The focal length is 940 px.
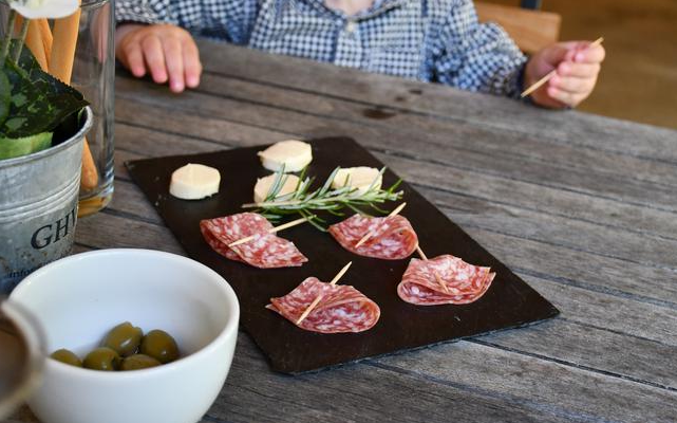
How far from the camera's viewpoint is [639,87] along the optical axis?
4.16m

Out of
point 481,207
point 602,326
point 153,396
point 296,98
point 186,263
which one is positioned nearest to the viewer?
point 153,396

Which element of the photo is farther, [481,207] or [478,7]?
[478,7]

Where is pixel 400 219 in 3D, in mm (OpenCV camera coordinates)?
(65, 8, 980)

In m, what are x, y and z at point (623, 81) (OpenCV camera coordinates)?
(1.27, -0.58, 4.21)

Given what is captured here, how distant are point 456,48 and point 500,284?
988mm

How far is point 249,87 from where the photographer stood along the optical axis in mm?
1360

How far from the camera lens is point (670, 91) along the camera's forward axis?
13.6 feet

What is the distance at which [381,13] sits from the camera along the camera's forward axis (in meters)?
1.79

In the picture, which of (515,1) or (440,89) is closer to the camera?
(440,89)

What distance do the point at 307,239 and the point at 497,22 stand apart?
3.84 feet

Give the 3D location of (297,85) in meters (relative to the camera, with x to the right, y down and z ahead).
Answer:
(-0.06, -0.19, 1.39)

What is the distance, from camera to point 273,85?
1378mm

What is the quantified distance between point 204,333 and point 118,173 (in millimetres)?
418

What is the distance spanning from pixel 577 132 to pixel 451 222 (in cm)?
39

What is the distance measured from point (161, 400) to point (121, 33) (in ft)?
3.19

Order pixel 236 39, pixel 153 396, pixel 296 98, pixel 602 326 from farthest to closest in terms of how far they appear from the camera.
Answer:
1. pixel 236 39
2. pixel 296 98
3. pixel 602 326
4. pixel 153 396

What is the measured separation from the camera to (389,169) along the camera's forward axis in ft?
3.76

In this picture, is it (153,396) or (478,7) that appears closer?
(153,396)

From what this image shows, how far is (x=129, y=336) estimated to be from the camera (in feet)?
2.37

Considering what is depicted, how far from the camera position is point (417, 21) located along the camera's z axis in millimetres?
1816

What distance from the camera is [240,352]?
2.56ft

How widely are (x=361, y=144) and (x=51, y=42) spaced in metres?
0.44
